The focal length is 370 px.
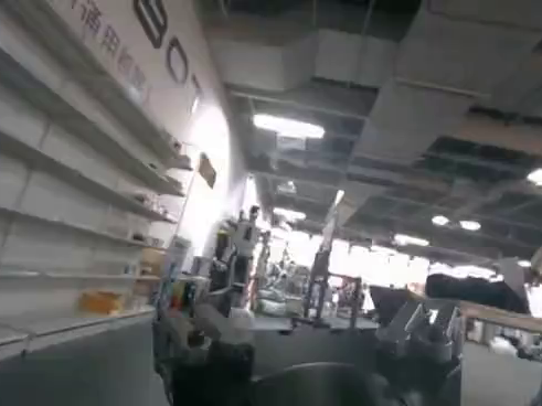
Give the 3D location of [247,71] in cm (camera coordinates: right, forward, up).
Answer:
(-30.1, 487.5, 174.0)

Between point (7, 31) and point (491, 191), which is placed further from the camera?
point (491, 191)

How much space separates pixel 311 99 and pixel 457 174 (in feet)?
10.11

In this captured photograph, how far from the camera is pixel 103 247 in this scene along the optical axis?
3001 mm

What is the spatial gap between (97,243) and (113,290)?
0.55 metres

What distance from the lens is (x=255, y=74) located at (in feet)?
16.11

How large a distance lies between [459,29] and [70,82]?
300.5 centimetres

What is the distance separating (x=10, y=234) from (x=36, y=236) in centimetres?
19.7

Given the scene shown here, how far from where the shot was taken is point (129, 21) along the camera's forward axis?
110.31 inches

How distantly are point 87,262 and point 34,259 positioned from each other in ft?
1.84

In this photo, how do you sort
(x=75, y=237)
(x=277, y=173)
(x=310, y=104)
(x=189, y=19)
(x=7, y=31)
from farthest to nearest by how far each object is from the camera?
(x=277, y=173), (x=310, y=104), (x=189, y=19), (x=75, y=237), (x=7, y=31)

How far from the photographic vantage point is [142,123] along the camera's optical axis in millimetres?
2941

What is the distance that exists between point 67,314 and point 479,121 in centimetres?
508.8

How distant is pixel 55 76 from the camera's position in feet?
7.01

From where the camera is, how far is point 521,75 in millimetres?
3855

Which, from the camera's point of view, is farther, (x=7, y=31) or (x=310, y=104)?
(x=310, y=104)

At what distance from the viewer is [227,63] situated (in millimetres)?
4833

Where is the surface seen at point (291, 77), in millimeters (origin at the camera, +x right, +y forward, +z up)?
(288, 4944, 1685)

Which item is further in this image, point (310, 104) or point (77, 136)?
point (310, 104)

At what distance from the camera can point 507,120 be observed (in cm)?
469.8

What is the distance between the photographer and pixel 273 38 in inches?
168.32

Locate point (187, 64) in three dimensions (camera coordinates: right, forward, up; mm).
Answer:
(-912, 4057, 1511)

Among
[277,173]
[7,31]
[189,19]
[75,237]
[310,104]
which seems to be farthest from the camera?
[277,173]
